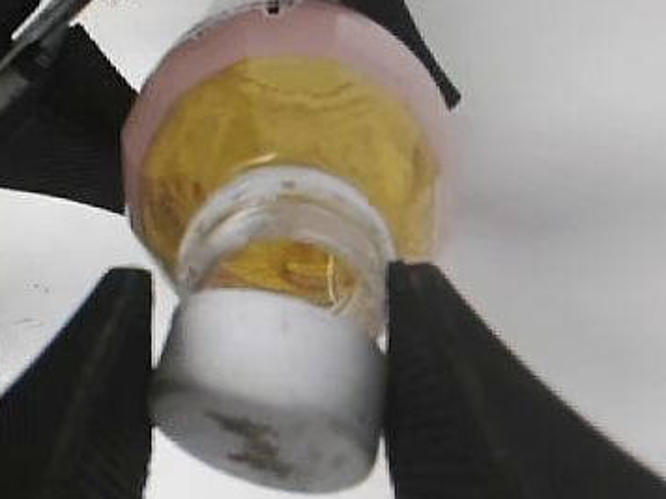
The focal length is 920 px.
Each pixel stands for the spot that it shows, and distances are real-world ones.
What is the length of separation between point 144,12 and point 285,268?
0.287m

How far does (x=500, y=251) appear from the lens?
369mm

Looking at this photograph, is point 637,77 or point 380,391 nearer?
point 380,391

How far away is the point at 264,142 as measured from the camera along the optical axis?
0.432 ft

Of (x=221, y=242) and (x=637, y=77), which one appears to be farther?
(x=637, y=77)

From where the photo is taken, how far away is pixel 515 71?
371mm

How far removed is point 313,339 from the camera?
0.344 ft

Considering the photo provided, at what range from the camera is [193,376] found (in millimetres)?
104

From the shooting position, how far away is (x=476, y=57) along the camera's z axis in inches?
14.60

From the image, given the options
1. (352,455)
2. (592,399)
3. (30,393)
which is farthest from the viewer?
(592,399)

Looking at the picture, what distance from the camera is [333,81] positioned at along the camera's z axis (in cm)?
13.8

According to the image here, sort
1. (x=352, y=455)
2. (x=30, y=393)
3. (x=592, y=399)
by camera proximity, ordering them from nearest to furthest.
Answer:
(x=30, y=393) < (x=352, y=455) < (x=592, y=399)

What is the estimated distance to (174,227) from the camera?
138 mm

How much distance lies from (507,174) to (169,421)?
11.00 inches

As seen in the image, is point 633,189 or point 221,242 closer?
point 221,242

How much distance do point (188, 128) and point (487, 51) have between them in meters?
0.252

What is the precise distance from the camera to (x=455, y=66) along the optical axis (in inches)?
14.60

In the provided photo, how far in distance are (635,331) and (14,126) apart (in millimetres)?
267

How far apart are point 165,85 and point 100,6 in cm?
24.4

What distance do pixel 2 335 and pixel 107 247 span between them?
5.4cm

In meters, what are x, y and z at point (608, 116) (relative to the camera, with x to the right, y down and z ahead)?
(0.110, -0.053, 0.370)

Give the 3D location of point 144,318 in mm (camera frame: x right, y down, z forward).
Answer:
(-22, 8, 107)

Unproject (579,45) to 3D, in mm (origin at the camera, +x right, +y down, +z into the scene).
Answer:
(99, -82, 371)
